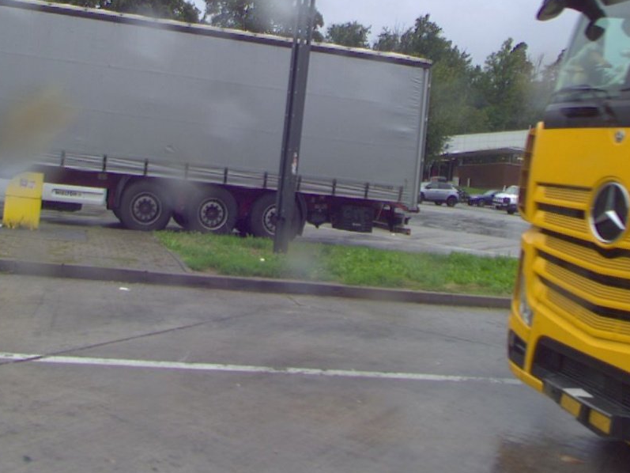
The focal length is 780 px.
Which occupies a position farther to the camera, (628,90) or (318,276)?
(318,276)

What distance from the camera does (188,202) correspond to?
1530 cm

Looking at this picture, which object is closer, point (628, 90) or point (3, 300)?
point (628, 90)

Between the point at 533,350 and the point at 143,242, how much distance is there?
7.46 meters

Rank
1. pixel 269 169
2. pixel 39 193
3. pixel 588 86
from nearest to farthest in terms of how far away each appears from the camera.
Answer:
pixel 588 86 → pixel 39 193 → pixel 269 169

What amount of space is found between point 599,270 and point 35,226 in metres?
8.45

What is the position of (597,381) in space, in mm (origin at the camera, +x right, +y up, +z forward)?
(1679, -831, 4947)

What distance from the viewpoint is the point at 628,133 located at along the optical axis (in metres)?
4.72

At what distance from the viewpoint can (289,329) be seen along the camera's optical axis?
774 cm

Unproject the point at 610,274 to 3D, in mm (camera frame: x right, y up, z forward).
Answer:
(1728, -206, 4846)

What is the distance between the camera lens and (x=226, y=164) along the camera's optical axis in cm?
1495

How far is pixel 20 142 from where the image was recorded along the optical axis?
44.9ft

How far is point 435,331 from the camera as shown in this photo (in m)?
8.63

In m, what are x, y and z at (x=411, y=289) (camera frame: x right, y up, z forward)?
(1.24, -0.65, 10.57)

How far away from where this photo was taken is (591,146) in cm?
511

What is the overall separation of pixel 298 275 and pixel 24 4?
3992cm

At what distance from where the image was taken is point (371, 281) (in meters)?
10.5

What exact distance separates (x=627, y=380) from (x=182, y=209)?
1158 centimetres

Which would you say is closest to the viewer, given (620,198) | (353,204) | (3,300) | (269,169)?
(620,198)

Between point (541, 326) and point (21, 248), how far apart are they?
672 cm

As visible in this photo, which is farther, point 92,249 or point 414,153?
point 414,153

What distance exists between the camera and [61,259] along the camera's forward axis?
9.30 metres

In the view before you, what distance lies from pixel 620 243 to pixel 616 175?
16.0 inches
